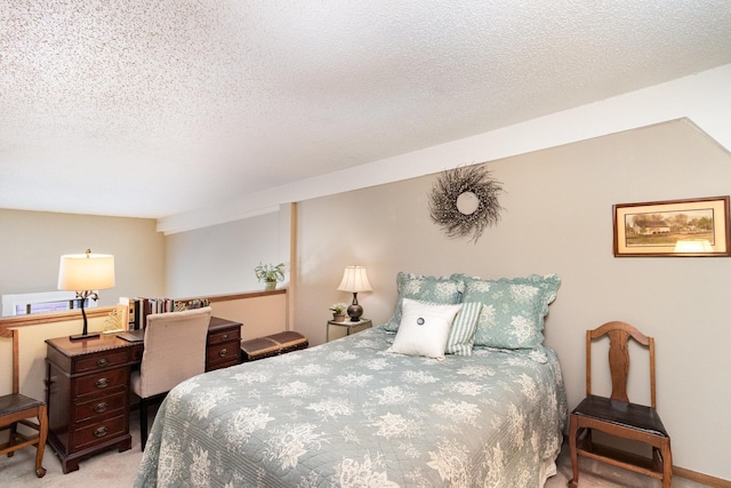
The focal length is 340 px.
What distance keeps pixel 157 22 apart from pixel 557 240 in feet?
8.95

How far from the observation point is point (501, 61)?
1.87 metres

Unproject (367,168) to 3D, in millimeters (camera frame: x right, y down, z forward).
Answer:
(19, -839, 3779)

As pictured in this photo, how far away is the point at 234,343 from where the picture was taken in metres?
3.17

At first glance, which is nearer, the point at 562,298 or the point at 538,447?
the point at 538,447

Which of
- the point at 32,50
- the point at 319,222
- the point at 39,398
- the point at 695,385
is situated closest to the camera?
the point at 32,50

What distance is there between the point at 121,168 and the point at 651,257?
493 cm

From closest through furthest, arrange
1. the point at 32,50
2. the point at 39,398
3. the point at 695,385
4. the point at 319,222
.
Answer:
the point at 32,50 → the point at 695,385 → the point at 39,398 → the point at 319,222

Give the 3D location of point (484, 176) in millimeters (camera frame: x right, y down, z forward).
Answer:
(1012, -571, 2879)

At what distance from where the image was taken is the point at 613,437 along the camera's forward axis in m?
2.29

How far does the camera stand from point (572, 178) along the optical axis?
96.7 inches

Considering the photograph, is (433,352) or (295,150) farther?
(295,150)

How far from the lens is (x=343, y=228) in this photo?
3.97m

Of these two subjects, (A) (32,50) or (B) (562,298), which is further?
(B) (562,298)

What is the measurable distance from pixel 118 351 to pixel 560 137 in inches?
140

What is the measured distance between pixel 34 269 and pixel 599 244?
8205 mm

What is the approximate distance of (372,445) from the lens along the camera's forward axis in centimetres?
118

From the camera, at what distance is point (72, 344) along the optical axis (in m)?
2.40

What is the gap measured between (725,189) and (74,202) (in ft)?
25.1

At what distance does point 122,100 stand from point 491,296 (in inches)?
113

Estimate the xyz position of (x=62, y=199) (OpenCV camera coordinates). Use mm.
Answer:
(-4653, -683, 5211)

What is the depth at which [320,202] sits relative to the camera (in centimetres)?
426

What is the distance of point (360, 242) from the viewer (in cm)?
379
